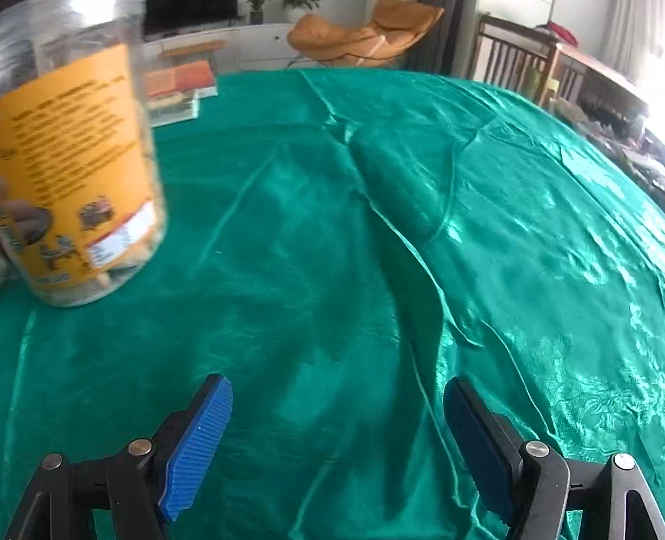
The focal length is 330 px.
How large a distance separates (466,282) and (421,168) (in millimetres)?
119

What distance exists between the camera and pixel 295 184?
0.23 meters

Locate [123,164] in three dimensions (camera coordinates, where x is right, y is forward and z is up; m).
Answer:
(-0.095, 0.126, 0.050)

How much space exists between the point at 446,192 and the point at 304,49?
1.92 meters

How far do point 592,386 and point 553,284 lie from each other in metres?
0.07

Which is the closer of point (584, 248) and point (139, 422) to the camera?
point (139, 422)

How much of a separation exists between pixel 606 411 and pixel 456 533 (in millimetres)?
107

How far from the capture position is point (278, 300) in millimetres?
156

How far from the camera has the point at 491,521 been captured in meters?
0.09

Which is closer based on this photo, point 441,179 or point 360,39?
point 441,179

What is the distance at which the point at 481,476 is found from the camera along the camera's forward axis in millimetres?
69

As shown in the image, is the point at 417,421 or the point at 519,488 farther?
the point at 417,421

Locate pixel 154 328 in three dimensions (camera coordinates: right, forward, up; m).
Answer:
(-0.084, 0.141, -0.026)

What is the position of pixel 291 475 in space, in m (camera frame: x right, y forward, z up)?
(-0.015, 0.102, -0.073)

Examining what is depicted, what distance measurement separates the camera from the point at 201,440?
78 millimetres

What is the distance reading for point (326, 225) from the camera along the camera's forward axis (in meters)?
0.20

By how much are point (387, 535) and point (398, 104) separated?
41.0cm

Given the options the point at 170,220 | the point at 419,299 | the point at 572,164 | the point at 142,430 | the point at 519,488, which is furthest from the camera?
the point at 572,164

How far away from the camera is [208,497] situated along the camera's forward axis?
0.09m

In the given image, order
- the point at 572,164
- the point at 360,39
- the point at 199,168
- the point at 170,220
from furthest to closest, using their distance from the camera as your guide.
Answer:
1. the point at 360,39
2. the point at 572,164
3. the point at 199,168
4. the point at 170,220

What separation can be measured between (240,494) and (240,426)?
2.7 cm

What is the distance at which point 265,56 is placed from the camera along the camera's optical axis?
226.0 cm

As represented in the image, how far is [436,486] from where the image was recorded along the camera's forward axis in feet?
0.33
